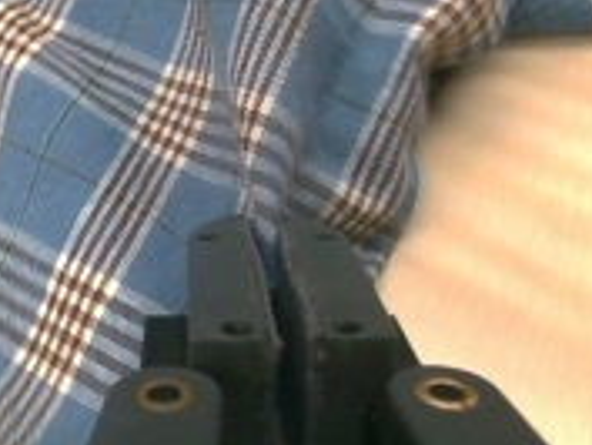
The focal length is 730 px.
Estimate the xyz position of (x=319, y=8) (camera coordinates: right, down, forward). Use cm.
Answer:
(0.5, -4.7, 16.3)

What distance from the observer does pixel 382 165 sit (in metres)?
0.163

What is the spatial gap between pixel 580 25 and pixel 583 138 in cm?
3.6

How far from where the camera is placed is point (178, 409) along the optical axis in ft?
0.232

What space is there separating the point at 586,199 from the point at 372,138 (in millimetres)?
50

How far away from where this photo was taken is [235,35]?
156 millimetres

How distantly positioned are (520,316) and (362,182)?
0.139ft

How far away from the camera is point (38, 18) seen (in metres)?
0.190

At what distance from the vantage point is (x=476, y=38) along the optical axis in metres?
0.179

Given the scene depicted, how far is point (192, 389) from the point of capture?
0.074 metres

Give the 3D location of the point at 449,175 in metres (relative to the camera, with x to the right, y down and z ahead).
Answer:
(0.035, -0.011, 0.175)

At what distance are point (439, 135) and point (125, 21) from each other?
0.085 metres

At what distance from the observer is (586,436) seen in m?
0.145

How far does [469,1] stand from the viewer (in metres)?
0.175

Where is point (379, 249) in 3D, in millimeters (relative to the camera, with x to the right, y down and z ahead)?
(18, 6, 164)

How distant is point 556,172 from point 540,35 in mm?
44

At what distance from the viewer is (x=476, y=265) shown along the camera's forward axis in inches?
6.41
